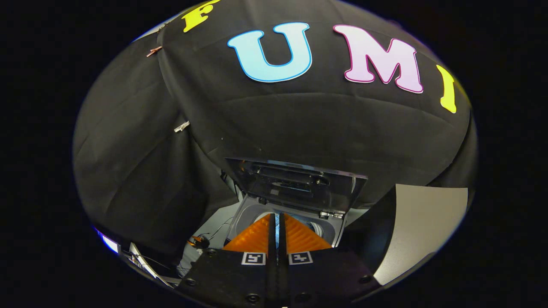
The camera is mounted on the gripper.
Q1. Less than 70 centimetres between the lens and the round drum near 319,229?
A1. yes

Q2. Please determine whether the washing machine lid near 299,186 is closer to the camera than the spot at 168,166.
A2. yes

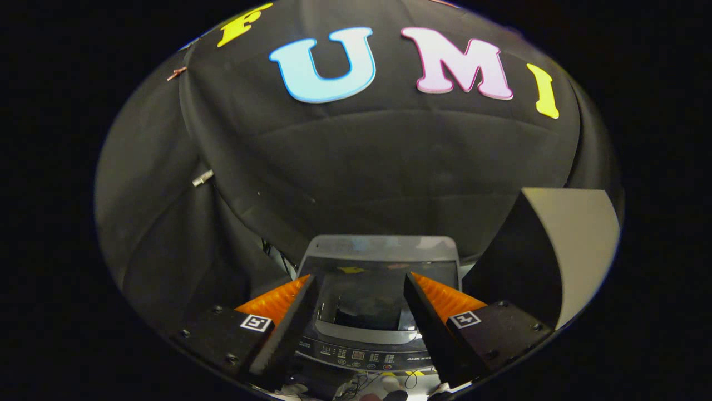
Q3. Less than 30 centimetres between the lens and the spot at 235,129?
A3. no

Q4. Please determine whether the small square marker tag near 256,323 is closer to the camera than the spot at 414,150.
A4. yes

